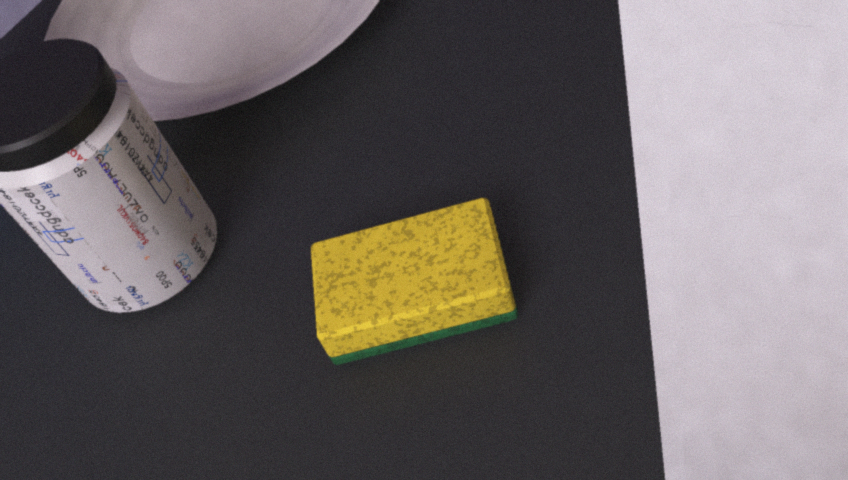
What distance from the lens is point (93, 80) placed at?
40.0cm

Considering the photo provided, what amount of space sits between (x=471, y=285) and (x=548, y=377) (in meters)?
0.052

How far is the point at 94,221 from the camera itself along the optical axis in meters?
0.420

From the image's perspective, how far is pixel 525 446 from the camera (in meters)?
0.379

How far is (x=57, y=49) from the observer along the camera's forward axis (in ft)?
1.386

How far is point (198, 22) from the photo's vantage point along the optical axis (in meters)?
0.623

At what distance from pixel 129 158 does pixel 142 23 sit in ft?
0.842

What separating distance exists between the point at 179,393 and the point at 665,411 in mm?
235

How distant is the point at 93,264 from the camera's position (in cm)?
44.0

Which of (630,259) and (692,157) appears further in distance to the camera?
(630,259)

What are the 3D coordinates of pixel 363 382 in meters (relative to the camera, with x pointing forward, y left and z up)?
(0.418, 0.027, -0.064)

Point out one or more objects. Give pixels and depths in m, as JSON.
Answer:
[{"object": "sponge", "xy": [410, 282], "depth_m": 0.415}]

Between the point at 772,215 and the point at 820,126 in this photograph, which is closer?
the point at 820,126

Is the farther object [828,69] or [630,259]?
[630,259]

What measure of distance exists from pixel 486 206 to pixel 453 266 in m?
0.037

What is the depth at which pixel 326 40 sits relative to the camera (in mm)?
556

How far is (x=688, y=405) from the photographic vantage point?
0.978 feet

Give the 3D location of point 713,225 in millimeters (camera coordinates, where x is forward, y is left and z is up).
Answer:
(226, -71, 4)
